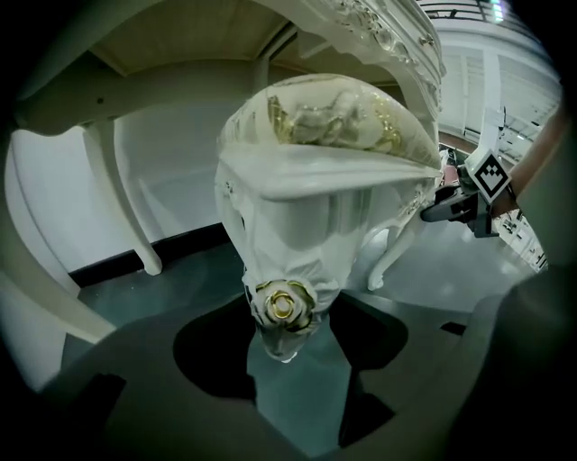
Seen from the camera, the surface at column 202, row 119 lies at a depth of 29.2 centimetres.
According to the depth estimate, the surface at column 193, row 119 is 27.8 centimetres from the camera.
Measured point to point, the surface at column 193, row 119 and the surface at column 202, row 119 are 2.7 centimetres apart.
